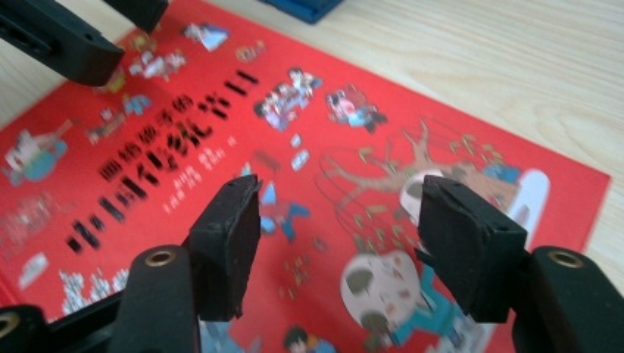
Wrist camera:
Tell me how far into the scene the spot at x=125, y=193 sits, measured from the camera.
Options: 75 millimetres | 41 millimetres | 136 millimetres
136 millimetres
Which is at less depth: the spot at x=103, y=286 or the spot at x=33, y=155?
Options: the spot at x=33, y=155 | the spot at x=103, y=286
the spot at x=103, y=286
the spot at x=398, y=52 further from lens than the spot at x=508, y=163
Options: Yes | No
Yes
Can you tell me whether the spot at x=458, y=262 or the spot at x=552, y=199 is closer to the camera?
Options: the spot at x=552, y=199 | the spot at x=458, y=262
the spot at x=458, y=262
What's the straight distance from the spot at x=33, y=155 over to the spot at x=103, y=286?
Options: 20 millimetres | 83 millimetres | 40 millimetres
83 millimetres
